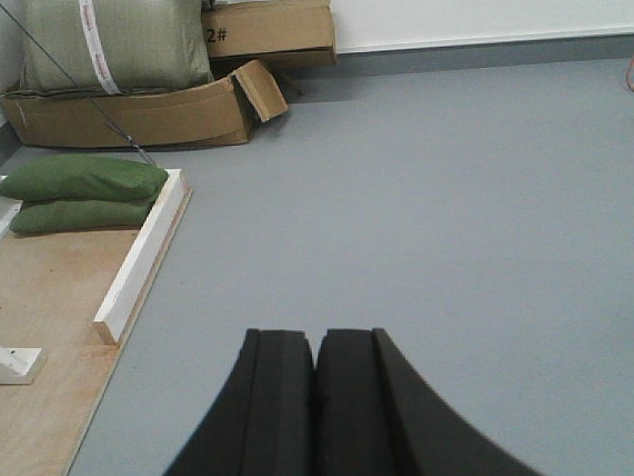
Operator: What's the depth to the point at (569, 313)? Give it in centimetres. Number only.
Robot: 129.9
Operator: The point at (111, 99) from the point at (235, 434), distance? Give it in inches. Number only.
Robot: 80.9
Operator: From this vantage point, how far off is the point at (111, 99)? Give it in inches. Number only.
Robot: 77.0
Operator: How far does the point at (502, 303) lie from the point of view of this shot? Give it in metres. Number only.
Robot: 1.344
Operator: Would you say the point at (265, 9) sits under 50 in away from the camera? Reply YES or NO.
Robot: NO
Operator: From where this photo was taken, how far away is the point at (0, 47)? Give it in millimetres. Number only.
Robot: 2144
